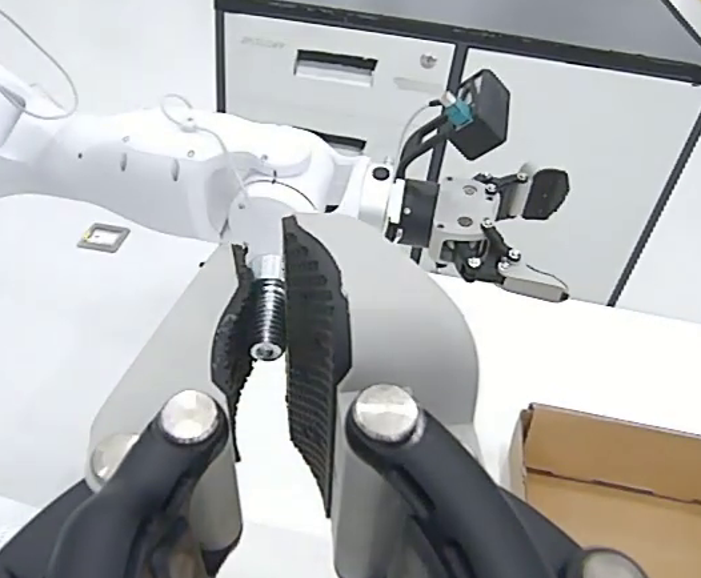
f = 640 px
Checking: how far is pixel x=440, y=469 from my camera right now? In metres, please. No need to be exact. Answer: 0.08 metres.
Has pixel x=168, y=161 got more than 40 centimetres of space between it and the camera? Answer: Yes.
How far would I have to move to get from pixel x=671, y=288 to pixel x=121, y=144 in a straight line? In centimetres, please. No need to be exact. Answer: 182 centimetres.
